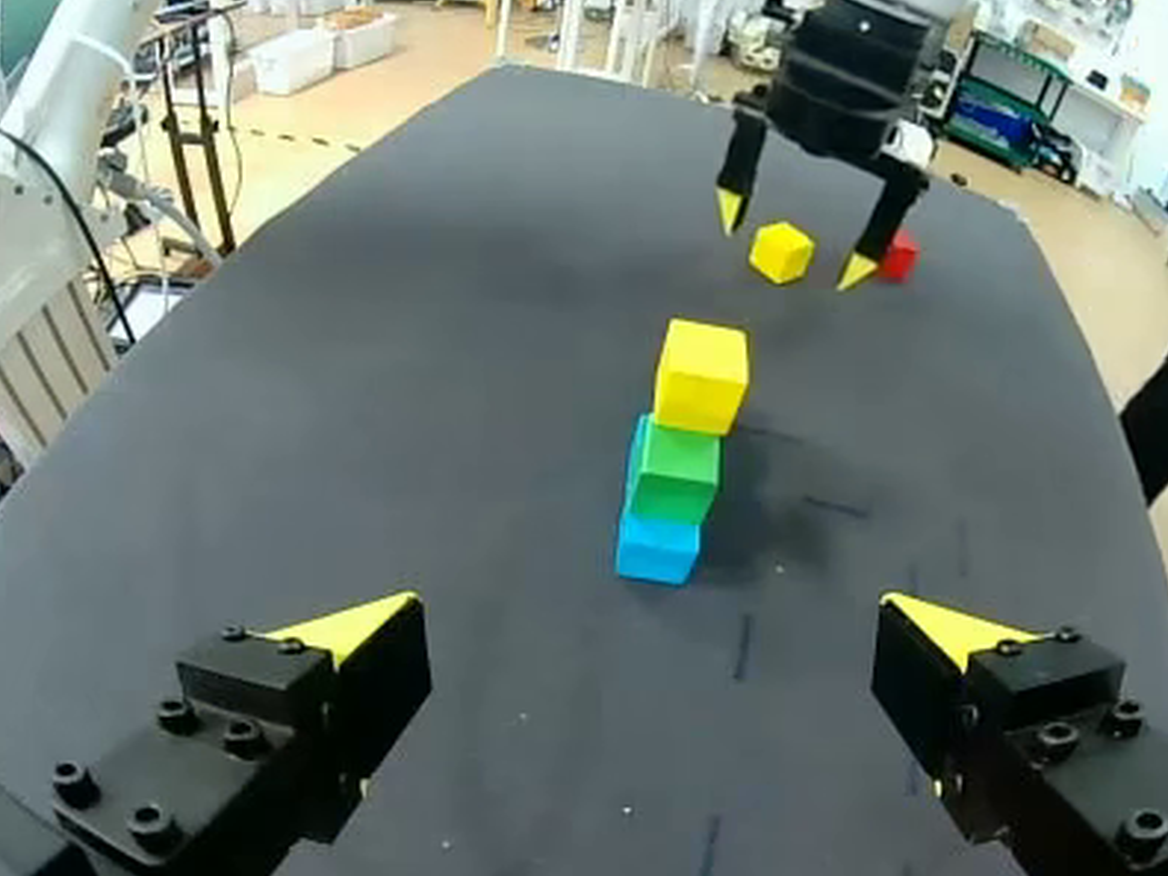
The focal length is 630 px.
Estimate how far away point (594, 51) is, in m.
2.932
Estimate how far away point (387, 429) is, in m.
0.287
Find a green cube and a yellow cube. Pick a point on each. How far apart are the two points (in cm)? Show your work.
Green cube: at (671, 464), depth ~ 23.3 cm
Yellow cube: at (703, 361), depth ~ 23.1 cm
Gap across the image ~ 4.0 cm
Depth gap = 23.3 - 23.1 = 0.2 cm
Total distance = sqrt(gap across the image**2 + depth gap**2) = sqrt(4.0**2 + 0.2**2) = 4.0 cm
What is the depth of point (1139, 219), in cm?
317.3
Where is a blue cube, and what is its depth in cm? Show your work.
Position in the image: (659, 553)
Edge pixels: (619, 541), (697, 557)
Apparent size = sqrt((697 - 619)**2 + (557 - 541)**2) = 80 px
True size ~ 3.2 cm
Distance from the camera = focal length * true size / apparent size = 630 * 3.2 / 80 = 25.2 cm
